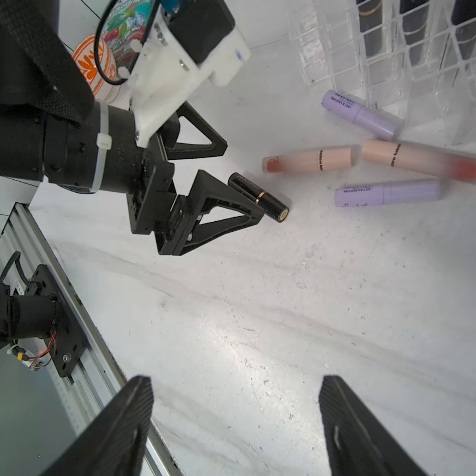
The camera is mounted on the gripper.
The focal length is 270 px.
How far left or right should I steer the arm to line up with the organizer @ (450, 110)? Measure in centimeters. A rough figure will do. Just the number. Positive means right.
+19
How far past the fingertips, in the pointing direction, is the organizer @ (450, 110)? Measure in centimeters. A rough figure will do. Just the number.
20
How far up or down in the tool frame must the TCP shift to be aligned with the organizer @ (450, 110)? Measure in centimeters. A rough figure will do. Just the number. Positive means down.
-8
